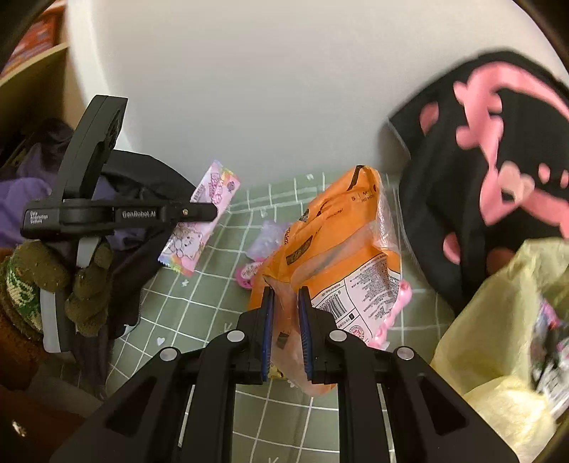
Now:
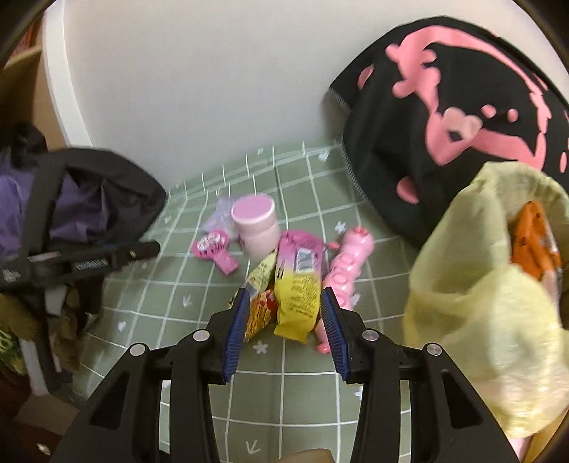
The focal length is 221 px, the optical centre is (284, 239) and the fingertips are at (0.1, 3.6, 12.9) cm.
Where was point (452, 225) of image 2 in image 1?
[483, 307]
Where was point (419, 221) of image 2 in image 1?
[457, 282]
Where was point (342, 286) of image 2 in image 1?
[376, 337]
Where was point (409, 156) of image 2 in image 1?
[461, 215]
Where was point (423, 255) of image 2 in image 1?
[452, 330]
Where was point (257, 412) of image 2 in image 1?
[283, 435]
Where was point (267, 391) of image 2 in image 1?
[294, 419]
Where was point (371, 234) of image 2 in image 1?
[409, 285]
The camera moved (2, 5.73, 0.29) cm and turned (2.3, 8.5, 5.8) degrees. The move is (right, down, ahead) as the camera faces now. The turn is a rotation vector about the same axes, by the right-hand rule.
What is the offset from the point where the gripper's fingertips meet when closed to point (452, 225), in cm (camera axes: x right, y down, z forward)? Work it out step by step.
Same point in image 1: (483, 307)
Lens distortion: too large to triangulate
Estimated depth: about 14.3 cm
Right of the camera: about 13.9 cm
Down from the camera: about -1.1 cm
From the fingertips = (right, down, depth) - fingertips = (13.9, -1.1, 14.3) - (0.1, 3.6, 12.9) = (13.8, -4.7, 1.4) cm
Between the fingers? no
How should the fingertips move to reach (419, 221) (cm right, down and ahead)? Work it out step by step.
Same point in image 1: (457, 282)
Lens distortion: too large to triangulate
Estimated depth: about 21.4 cm
Right of the camera: about 15.2 cm
Down from the camera: about -2.0 cm
From the fingertips = (right, down, depth) - fingertips = (15.2, -2.0, 21.4) - (0.1, 3.6, 12.9) = (15.1, -5.6, 8.5) cm
Between the fingers? no
